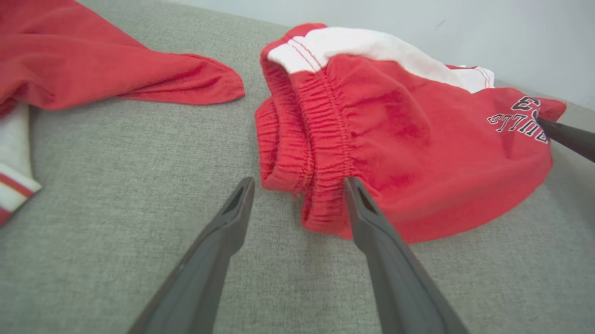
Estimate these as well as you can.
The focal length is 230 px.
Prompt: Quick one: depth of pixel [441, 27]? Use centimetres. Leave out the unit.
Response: 40.5

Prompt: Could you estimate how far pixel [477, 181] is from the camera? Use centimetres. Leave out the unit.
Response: 13.5

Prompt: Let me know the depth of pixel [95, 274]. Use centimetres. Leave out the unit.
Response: 9.3

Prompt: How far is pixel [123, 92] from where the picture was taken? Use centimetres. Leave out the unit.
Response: 13.4

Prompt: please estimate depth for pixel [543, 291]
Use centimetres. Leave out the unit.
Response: 13.3

